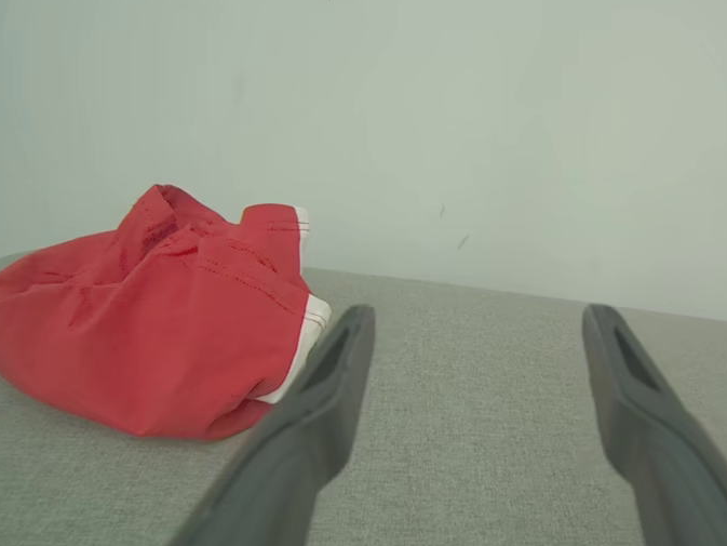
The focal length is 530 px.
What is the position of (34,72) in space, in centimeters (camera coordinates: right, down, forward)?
(-31.8, -19.5, 58.7)

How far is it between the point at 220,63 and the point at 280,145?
95mm

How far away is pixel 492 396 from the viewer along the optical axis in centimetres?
32.9

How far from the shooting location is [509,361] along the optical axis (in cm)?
36.8

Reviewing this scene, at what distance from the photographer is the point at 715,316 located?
641mm

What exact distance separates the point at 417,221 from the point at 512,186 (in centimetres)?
11.9

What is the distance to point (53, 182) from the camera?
625 mm

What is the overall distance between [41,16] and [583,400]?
1.995ft

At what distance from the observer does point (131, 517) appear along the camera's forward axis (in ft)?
0.803

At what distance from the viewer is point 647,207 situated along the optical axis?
0.596 meters

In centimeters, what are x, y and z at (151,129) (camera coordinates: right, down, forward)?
(-21.3, -14.8, 60.1)

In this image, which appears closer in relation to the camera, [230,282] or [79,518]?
[79,518]

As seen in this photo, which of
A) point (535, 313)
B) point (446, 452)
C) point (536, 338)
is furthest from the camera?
point (535, 313)

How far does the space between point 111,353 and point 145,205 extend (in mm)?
97

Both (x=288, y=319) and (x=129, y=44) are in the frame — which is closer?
(x=288, y=319)

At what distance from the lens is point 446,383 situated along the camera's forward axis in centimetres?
33.9

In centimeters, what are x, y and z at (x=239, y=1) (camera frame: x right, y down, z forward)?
(-11.7, -26.4, 55.4)

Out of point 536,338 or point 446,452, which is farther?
point 536,338

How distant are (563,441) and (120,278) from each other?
0.917 feet

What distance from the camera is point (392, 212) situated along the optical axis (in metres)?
0.617

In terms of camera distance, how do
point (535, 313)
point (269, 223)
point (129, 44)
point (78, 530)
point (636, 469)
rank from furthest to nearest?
point (129, 44)
point (535, 313)
point (269, 223)
point (78, 530)
point (636, 469)

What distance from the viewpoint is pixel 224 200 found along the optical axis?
622 mm
